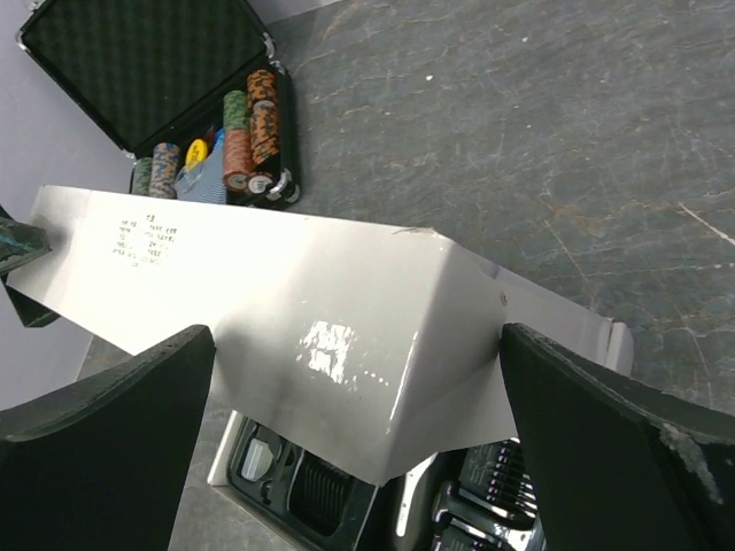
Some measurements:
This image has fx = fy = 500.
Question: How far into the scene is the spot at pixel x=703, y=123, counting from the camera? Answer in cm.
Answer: 34.6 cm

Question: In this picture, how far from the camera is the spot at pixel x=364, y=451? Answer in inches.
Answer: 4.4 in

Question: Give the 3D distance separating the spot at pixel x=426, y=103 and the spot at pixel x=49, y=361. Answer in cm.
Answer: 66.0 cm

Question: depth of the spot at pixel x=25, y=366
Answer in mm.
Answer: 710 mm

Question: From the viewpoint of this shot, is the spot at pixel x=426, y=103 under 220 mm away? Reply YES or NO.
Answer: NO

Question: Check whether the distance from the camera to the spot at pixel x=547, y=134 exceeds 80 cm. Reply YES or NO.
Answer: NO

